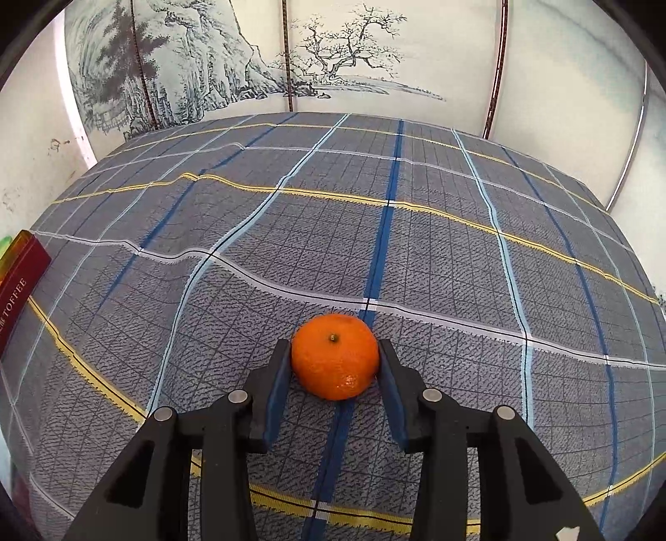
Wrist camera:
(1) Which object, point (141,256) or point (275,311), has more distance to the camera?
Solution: Point (141,256)
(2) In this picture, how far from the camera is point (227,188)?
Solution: 22.9 cm
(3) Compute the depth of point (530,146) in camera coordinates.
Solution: 41.1 cm
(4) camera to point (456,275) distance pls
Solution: 16.0 cm
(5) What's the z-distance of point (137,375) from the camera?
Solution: 11.3 cm
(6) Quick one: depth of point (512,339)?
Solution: 12.6 cm
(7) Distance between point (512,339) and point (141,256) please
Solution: 28.7 cm
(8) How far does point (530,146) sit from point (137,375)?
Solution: 77.3 cm
